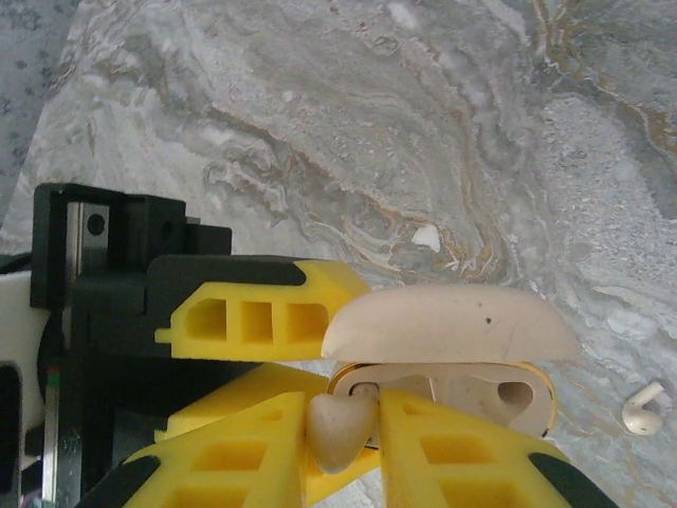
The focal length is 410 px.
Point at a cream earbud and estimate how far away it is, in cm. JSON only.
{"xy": [339, 423], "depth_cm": 8.2}
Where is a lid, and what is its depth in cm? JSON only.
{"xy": [449, 324], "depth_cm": 7.8}
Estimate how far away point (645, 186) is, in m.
0.246
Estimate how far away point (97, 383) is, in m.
0.106
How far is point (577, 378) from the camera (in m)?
0.251
